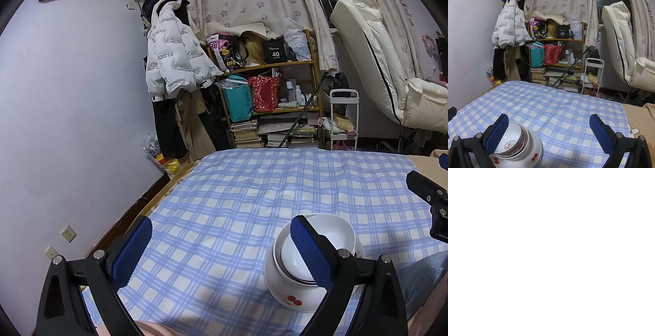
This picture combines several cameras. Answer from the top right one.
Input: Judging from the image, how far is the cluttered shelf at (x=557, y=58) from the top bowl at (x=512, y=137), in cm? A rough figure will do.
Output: Approximately 106 centimeters.
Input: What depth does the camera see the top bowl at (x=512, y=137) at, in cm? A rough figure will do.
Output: Approximately 23 centimeters.
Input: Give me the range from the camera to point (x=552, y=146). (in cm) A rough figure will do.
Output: Approximately 27 centimeters.
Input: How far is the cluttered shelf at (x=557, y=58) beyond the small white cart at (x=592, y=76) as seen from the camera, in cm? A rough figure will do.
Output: Approximately 19 centimeters.
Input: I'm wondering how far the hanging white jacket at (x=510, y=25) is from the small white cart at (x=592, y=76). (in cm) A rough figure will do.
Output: Approximately 106 centimeters.
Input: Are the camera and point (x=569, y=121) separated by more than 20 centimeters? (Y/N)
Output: Y.
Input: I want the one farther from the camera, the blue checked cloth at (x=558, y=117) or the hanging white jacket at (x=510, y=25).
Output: The hanging white jacket.
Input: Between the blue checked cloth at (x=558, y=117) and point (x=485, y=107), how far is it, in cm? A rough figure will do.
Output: Approximately 40 centimeters.
